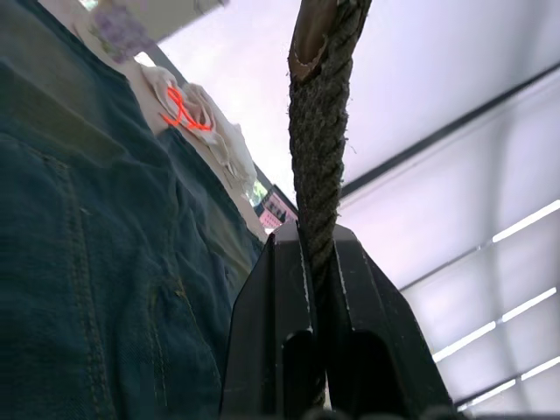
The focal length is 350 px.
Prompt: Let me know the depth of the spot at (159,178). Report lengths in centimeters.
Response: I'd say 32 cm.

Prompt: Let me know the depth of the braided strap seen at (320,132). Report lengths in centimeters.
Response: I'd say 7 cm.

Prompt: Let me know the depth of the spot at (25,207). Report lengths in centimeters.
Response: I'd say 17 cm.

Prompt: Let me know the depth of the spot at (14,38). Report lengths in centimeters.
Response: I'd say 25 cm.

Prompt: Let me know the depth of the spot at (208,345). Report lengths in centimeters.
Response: I'd say 25 cm.

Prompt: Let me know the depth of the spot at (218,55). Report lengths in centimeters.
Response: I'd say 80 cm.

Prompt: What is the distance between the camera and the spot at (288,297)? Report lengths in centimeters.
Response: I'd say 6 cm.

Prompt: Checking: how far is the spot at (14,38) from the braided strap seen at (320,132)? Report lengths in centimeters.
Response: Straight line: 30 cm.

